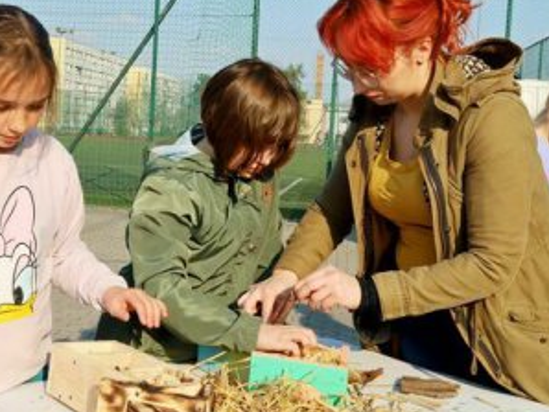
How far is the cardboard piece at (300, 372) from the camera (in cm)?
193.4
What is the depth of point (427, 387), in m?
2.064
